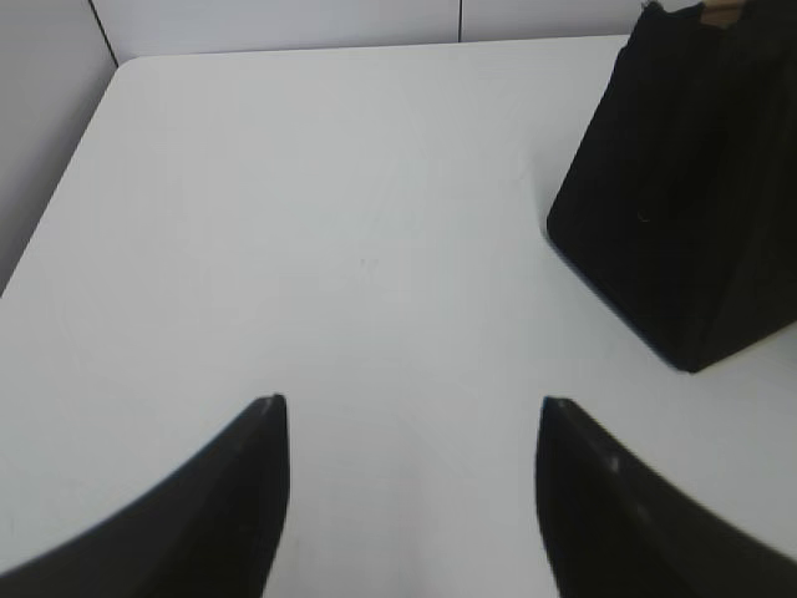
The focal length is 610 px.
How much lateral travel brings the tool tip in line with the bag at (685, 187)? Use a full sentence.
The off-center distance of the bag at (685, 187) from the gripper centerline is 17.1 centimetres to the right.
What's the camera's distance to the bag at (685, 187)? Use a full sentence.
Seen from the camera, the bag at (685, 187) lies at a depth of 37.7 centimetres.
